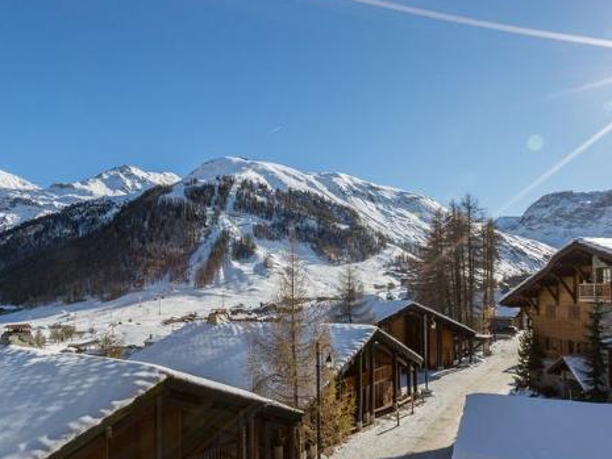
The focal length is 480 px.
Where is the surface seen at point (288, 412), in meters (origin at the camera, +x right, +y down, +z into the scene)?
(-0.59, 6.34, 16.02)

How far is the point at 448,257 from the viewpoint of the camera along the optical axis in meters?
48.0

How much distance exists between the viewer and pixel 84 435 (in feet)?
30.3

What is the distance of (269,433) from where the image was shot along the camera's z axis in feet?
53.4

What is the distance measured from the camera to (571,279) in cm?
2820

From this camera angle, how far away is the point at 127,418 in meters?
11.8

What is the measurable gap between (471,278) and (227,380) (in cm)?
3441

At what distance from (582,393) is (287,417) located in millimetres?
16753

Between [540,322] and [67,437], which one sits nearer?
[67,437]

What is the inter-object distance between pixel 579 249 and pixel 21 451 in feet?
88.8

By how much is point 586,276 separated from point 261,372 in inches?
770

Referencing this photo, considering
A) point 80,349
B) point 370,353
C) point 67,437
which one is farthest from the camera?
point 80,349

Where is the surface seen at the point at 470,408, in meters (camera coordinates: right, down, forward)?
(5.63, 6.14, 15.85)

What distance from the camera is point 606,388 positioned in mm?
22718

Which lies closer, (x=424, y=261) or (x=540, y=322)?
(x=540, y=322)

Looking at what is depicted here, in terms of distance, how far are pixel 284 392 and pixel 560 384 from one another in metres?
17.9

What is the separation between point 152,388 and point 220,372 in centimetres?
1153

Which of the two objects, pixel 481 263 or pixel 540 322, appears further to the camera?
pixel 481 263

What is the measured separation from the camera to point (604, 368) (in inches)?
920

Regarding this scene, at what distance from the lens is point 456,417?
83.8 ft

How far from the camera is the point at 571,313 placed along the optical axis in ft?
91.2

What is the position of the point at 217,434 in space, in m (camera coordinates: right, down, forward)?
(-2.94, 6.87, 15.45)

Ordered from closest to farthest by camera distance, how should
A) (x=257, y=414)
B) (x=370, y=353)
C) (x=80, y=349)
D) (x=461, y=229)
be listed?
(x=257, y=414) < (x=370, y=353) < (x=461, y=229) < (x=80, y=349)
